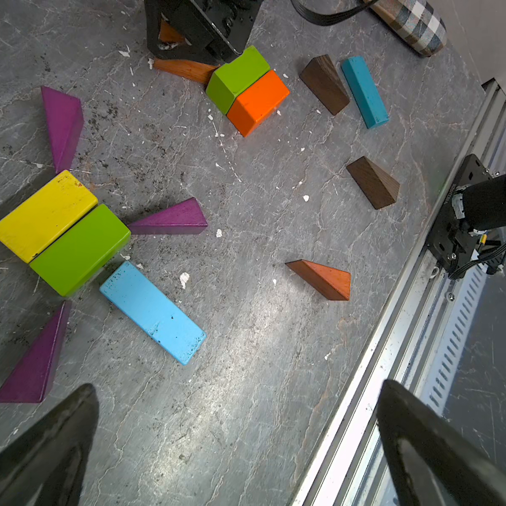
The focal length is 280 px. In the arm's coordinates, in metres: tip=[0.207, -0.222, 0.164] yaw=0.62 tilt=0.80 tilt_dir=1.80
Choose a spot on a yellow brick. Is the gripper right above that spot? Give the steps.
Yellow brick: at (63, 201)
Spot straight below the gripper: (173, 357)
Gap right in the picture ~ -0.083 m
Gap up in the picture ~ 0.101 m
Picture right, in the arm's axes = (cos(yaw), sin(yaw)) = (cos(0.62), sin(0.62)) = (0.814, 0.581)
Picture up, in the arm's axes = (-sin(yaw), cos(yaw)) = (-0.581, 0.814)
Move = gap right * picture right + gap up * picture up = -0.083 * (0.814, 0.581) + 0.101 * (-0.581, 0.814) = (-0.126, 0.034) m
New position = tip + move = (0.207, -0.222) + (-0.126, 0.034) = (0.081, -0.188) m
Length of the move = sqrt((-0.126)**2 + 0.034**2) = 0.131 m
Lined up (within 0.02 m)? 0.131 >= 0.02, so no
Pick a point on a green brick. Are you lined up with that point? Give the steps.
Green brick: at (94, 239)
Spot straight below the gripper: (173, 357)
Gap right in the picture ~ -0.061 m
Gap up in the picture ~ 0.078 m
Picture right, in the arm's axes = (cos(yaw), sin(yaw)) = (cos(0.62), sin(0.62)) = (0.814, 0.581)
Picture up, in the arm's axes = (-sin(yaw), cos(yaw)) = (-0.581, 0.814)
Move = gap right * picture right + gap up * picture up = -0.061 * (0.814, 0.581) + 0.078 * (-0.581, 0.814) = (-0.095, 0.028) m
New position = tip + move = (0.207, -0.222) + (-0.095, 0.028) = (0.112, -0.194) m
Length of the move = sqrt((-0.095)**2 + 0.028**2) = 0.099 m
Lined up (within 0.02 m)? 0.099 >= 0.02, so no
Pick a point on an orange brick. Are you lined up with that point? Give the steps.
Orange brick: at (262, 97)
Spot straight below the gripper: (173, 357)
Gap right in the picture ~ 0.074 m
Gap up in the picture ~ 0.225 m
Picture right, in the arm's axes = (cos(yaw), sin(yaw)) = (cos(0.62), sin(0.62)) = (0.814, 0.581)
Picture up, in the arm's axes = (-sin(yaw), cos(yaw)) = (-0.581, 0.814)
Move = gap right * picture right + gap up * picture up = 0.074 * (0.814, 0.581) + 0.225 * (-0.581, 0.814) = (-0.070, 0.226) m
New position = tip + move = (0.207, -0.222) + (-0.070, 0.226) = (0.137, 0.004) m
Length of the move = sqrt((-0.070)**2 + 0.226**2) = 0.237 m
Lined up (within 0.02 m)? 0.237 >= 0.02, so no
